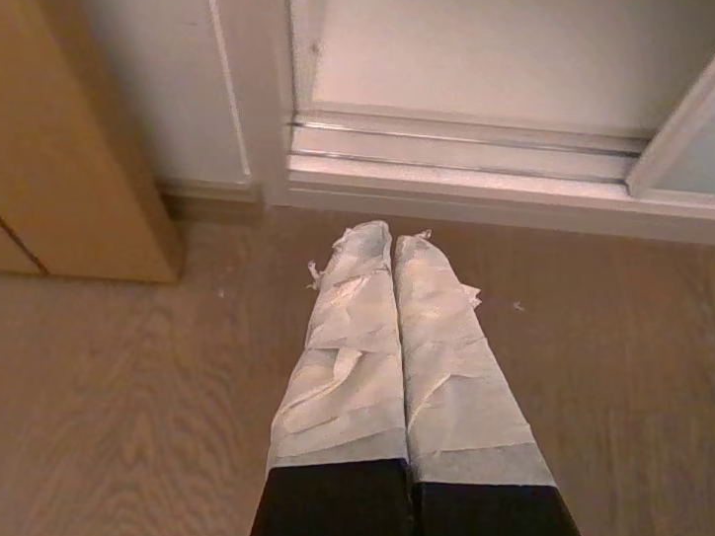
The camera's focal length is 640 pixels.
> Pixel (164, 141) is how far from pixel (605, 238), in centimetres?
53.8 centimetres
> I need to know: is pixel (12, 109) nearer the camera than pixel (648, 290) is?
Yes
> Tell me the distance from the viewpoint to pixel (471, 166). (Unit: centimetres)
76.0 centimetres
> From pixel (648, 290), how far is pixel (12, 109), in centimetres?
69.6 centimetres
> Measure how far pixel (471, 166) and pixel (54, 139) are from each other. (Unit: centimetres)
46.0 centimetres
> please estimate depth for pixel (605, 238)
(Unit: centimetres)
80.7 centimetres
